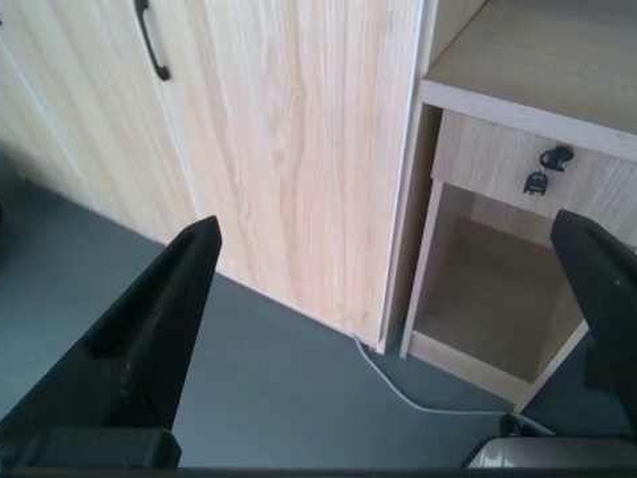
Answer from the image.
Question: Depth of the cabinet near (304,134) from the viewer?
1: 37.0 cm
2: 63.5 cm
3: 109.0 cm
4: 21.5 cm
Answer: 2

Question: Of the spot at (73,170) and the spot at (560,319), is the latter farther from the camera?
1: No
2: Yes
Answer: 1

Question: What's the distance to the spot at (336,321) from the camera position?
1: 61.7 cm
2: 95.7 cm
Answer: 2

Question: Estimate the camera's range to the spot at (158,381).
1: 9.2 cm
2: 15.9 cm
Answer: 1

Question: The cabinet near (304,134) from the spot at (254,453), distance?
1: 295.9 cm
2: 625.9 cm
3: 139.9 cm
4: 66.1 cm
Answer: 4

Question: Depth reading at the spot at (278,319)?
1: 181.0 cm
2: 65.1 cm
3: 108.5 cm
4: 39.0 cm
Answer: 3

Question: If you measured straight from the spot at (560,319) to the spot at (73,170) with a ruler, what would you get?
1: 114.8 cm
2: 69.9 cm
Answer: 1

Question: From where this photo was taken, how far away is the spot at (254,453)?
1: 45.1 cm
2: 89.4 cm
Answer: 2

